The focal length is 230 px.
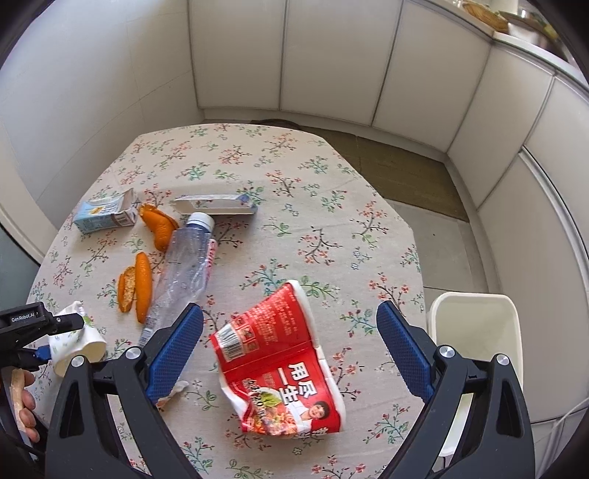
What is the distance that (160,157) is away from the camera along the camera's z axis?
35.8cm

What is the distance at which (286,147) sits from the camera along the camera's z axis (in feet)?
1.266

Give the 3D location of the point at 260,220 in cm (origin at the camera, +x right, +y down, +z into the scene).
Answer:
(-3.8, -3.1, 29.5)

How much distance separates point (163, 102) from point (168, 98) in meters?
0.037

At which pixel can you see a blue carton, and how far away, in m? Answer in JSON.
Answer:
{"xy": [103, 216], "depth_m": 0.243}

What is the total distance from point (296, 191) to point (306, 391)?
0.259 metres

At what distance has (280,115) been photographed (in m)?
0.903

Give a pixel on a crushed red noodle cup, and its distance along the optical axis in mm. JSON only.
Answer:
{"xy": [280, 365], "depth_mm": 173}

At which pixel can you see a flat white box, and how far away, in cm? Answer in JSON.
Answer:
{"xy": [217, 206], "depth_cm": 25.2}

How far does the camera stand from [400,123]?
795 millimetres

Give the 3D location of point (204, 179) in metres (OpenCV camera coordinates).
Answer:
(-0.131, -0.098, 0.321)

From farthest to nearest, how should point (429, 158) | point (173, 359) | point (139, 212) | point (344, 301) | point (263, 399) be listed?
point (429, 158) > point (139, 212) > point (344, 301) > point (263, 399) > point (173, 359)

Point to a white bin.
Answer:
[479, 339]

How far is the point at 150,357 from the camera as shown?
63 mm

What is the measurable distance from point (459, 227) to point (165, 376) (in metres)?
0.930

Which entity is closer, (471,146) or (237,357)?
(237,357)

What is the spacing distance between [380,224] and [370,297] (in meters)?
0.114

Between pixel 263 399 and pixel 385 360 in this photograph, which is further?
pixel 385 360

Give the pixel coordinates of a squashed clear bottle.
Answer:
(184, 265)

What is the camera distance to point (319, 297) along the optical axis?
0.243 m

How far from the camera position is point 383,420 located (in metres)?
0.165

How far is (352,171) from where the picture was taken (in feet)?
1.183
